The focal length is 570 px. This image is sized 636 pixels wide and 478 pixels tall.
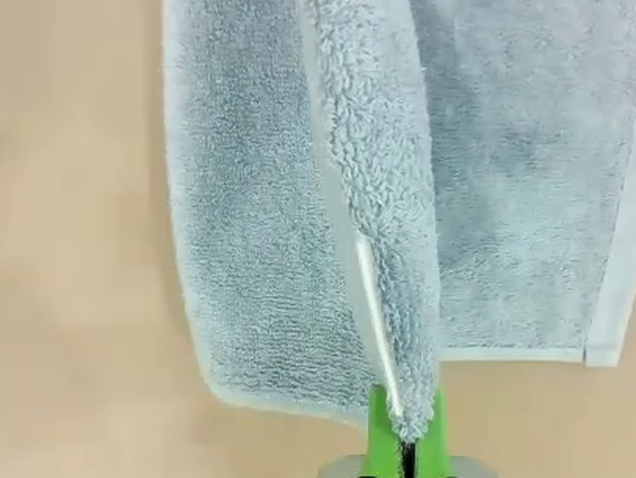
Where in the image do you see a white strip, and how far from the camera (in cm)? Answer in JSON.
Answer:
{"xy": [373, 306], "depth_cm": 13.2}

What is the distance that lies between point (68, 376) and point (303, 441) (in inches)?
4.37

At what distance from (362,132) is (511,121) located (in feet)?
0.292

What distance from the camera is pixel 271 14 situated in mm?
177

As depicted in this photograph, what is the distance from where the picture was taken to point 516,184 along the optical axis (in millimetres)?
205

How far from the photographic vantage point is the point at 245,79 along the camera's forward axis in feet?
0.609

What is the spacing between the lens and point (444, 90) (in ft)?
0.634

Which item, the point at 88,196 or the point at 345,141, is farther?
the point at 88,196

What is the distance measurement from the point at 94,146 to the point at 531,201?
167mm

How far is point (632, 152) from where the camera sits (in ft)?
0.657

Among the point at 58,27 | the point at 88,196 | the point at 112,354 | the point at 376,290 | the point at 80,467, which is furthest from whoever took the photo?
the point at 80,467

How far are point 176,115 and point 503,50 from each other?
11.9 centimetres

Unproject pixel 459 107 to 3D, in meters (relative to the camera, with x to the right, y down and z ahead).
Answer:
(0.050, -0.048, 0.195)

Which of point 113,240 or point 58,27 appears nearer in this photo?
point 58,27

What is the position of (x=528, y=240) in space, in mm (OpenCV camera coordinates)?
(82, 0, 212)

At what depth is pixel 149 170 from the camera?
0.675 ft

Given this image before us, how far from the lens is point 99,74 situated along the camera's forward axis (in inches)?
7.65

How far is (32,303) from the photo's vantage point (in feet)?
0.735
